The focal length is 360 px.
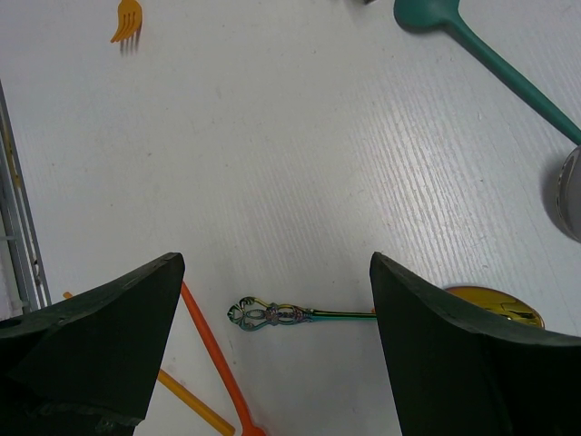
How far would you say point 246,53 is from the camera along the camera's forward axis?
28.5 centimetres

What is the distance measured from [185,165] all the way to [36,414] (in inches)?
9.54

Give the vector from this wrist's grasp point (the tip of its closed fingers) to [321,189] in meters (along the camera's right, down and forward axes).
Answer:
(0.029, -0.042, 0.114)

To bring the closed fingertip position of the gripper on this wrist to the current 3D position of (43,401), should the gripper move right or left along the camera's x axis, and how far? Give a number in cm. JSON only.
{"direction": "left", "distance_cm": 4.1}

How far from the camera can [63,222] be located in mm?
319

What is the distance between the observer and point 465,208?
239 mm

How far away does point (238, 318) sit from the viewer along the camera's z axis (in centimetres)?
27.2

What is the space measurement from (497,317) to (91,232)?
32.0 cm

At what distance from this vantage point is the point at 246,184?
278 millimetres

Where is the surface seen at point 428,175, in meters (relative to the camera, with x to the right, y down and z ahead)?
(0.096, -0.033, 0.246)

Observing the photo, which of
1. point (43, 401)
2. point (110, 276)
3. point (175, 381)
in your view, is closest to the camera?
point (43, 401)

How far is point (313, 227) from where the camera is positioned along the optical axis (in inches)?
10.38

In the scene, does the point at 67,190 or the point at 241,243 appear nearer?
the point at 241,243

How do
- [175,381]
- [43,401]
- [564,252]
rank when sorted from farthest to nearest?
[175,381] > [564,252] > [43,401]

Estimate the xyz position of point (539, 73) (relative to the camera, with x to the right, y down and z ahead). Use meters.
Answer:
(0.165, -0.100, 0.233)

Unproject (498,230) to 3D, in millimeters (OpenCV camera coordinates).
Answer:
(138, 5, 234)

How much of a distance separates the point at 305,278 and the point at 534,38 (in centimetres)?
22.6

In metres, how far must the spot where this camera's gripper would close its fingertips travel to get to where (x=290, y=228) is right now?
0.119

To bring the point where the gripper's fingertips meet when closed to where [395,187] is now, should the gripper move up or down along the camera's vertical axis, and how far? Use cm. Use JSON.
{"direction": "up", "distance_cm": 4.2}

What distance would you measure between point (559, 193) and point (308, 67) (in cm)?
19.3

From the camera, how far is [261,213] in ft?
0.898

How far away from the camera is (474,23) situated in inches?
9.65

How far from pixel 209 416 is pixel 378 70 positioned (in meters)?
0.290

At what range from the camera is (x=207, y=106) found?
0.954ft

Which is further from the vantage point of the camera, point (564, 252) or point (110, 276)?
point (110, 276)

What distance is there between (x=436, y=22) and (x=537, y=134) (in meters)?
0.102
